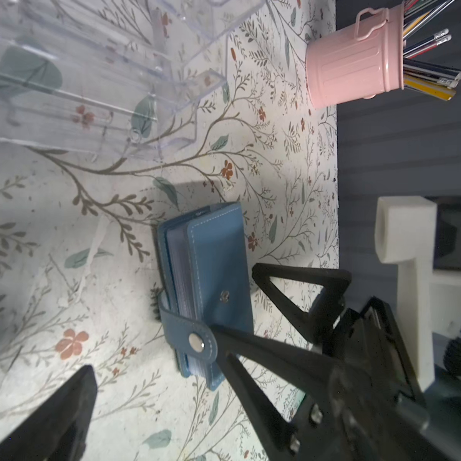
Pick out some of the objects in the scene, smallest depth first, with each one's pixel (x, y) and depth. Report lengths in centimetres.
- blue leather card holder: [202, 259], 15.3 cm
- pencil: [437, 91], 31.9 cm
- pink bucket pencil holder: [363, 58], 33.4 cm

